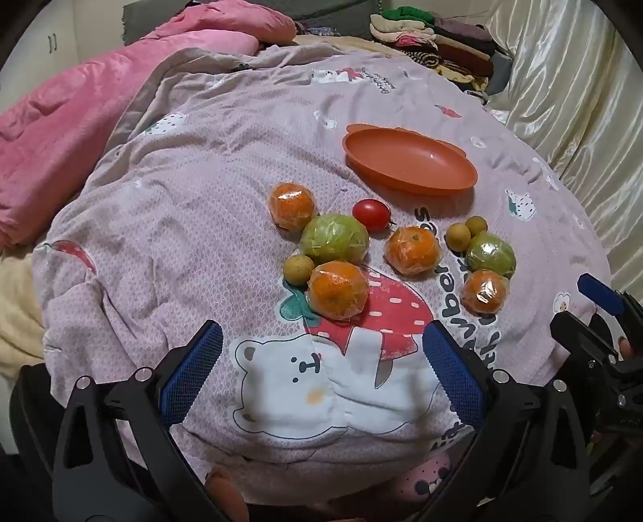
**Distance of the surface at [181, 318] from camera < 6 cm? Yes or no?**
No.

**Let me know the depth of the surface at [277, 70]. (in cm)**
Around 39.4 cm.

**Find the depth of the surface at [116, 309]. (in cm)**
Somewhere near 13.6 cm.

